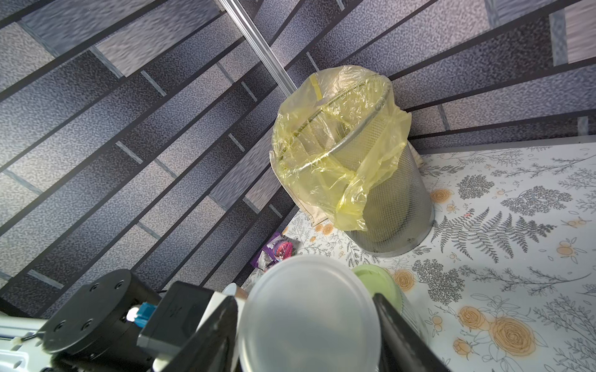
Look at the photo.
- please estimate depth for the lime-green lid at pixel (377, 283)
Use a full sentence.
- From where the picture was taken, the lime-green lid at pixel (377, 283) is about 266 millimeters away.
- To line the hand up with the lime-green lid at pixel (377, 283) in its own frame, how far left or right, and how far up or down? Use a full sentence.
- In the gripper's frame, pointing the fingers straight at the lime-green lid at pixel (377, 283) calls for a shift of 96 millimeters to the right and 133 millimeters down.
